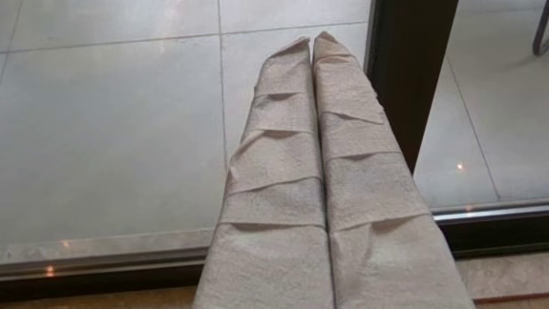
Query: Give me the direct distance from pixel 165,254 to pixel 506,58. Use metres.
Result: 0.834 metres
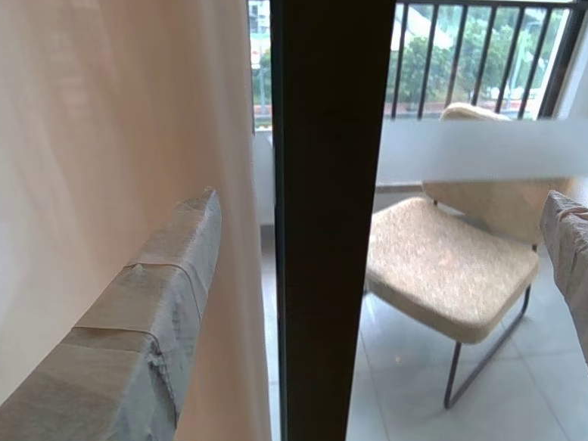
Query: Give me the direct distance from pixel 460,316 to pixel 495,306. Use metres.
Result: 0.107 metres
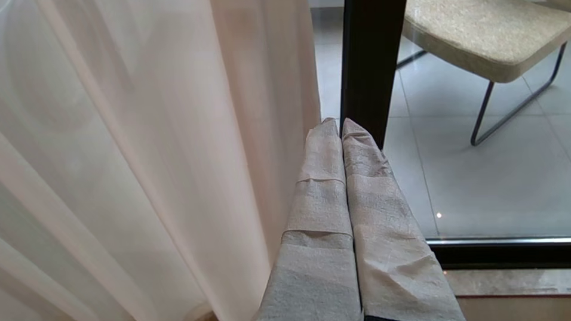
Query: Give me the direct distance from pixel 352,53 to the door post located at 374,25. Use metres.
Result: 0.054 metres
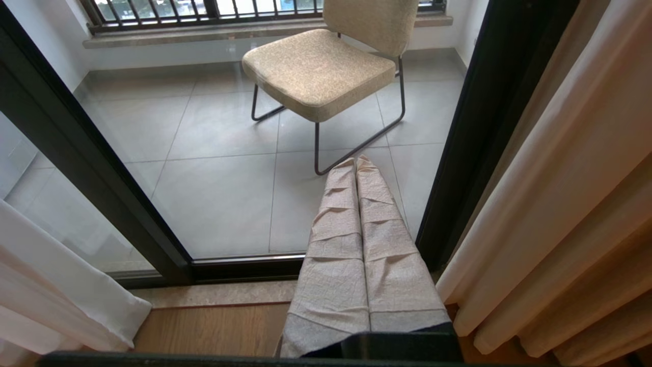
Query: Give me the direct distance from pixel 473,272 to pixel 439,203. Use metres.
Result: 0.194 metres
